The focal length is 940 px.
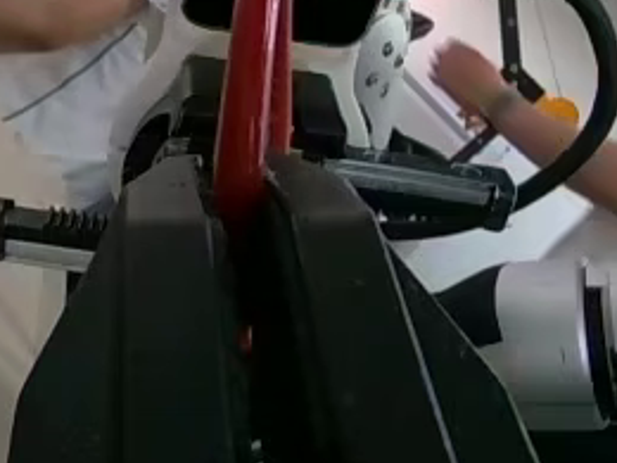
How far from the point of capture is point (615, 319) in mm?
379

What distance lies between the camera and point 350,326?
70mm

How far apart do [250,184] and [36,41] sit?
825 millimetres

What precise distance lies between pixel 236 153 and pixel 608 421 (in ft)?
1.066

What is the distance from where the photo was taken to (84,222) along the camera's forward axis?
0.213m

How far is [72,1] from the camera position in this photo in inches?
33.74

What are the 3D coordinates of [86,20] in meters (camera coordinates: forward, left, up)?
(0.866, 0.210, 0.203)

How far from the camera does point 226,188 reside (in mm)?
82

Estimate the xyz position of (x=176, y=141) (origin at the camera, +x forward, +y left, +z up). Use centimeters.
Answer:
(19.7, 2.8, 1.9)

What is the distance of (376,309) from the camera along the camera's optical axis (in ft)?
0.234

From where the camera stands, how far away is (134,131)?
224 millimetres

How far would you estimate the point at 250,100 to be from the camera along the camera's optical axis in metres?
0.087

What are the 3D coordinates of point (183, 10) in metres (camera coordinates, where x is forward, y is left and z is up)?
(0.203, 0.027, 0.049)

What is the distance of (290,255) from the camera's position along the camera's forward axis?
0.075m
